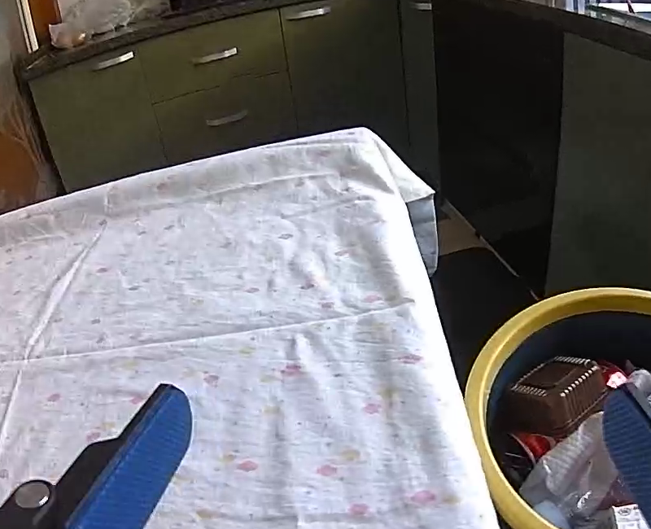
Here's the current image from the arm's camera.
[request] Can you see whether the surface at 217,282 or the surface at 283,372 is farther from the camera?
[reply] the surface at 217,282
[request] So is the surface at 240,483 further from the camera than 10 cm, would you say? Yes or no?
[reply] yes
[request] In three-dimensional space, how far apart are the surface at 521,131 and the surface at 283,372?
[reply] about 94.4 cm
